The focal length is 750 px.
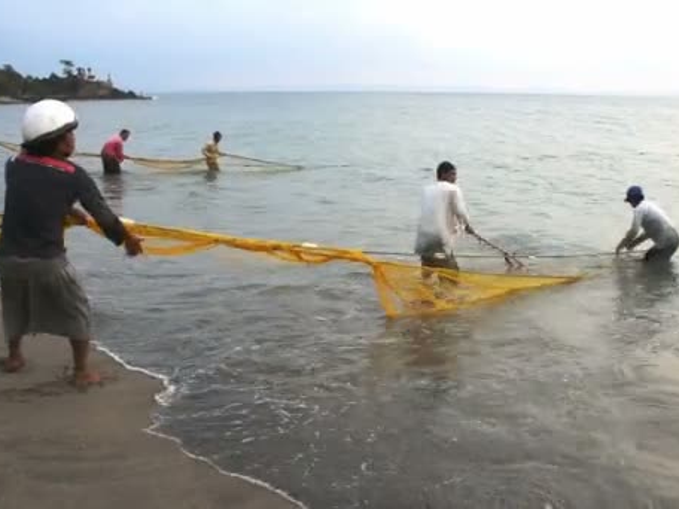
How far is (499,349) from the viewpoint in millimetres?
6444

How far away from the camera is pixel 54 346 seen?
5.66m

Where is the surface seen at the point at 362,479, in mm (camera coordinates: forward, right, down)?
(3951, 122, 1189)

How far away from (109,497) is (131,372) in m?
1.96

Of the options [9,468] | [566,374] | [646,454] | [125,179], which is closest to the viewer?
[9,468]

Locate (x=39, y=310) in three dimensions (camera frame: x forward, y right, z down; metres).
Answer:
(4.56, -1.83, 0.34)

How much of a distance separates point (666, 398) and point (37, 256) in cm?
435

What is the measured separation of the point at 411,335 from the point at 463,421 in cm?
193

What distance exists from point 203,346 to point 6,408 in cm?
202

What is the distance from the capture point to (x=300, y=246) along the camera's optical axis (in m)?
6.14

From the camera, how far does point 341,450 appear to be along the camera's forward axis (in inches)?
170

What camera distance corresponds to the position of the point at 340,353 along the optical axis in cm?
618

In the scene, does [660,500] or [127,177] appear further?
[127,177]

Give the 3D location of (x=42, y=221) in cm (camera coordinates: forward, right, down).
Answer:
(437, -173, -20)

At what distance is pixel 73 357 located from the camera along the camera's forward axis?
508cm

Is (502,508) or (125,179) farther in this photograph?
(125,179)

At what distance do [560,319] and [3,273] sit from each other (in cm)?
529

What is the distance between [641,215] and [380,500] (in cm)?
777

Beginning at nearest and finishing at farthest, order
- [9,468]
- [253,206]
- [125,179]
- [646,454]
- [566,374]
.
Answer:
1. [9,468]
2. [646,454]
3. [566,374]
4. [253,206]
5. [125,179]

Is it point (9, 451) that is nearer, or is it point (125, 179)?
point (9, 451)

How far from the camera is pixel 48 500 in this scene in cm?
344

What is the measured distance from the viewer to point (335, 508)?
367 cm

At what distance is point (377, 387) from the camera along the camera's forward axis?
5360mm
